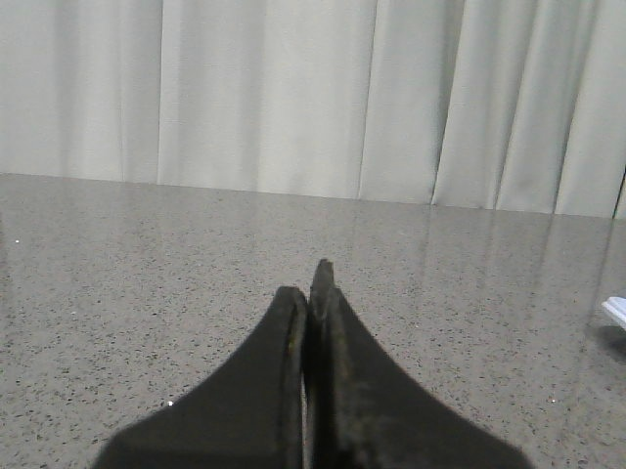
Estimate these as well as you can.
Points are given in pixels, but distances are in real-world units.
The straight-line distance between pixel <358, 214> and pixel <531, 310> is 30.1 centimeters.
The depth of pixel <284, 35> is 68.2 centimeters.
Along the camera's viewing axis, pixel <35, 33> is 67.5 centimeters out.
